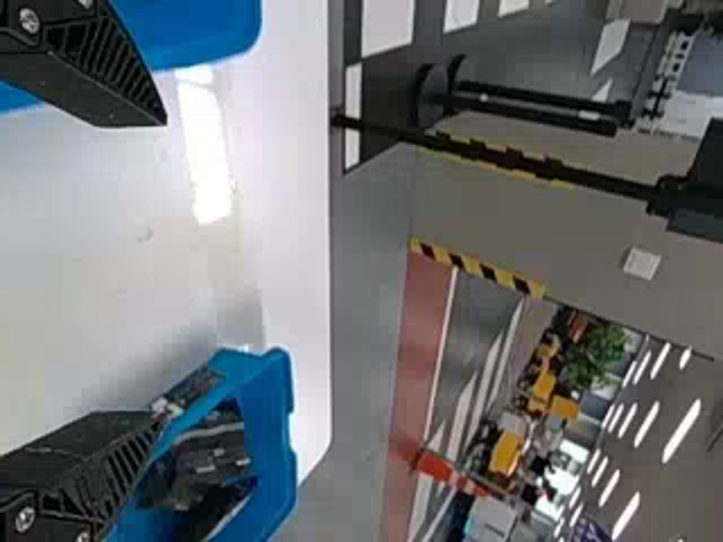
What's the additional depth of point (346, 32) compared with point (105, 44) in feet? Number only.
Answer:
5.3
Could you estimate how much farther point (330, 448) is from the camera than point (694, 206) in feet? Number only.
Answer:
5.5
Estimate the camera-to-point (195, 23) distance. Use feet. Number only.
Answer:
1.1
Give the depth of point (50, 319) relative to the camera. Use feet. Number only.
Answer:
1.2
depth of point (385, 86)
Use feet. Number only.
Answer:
7.0
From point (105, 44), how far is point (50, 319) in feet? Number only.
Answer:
1.0
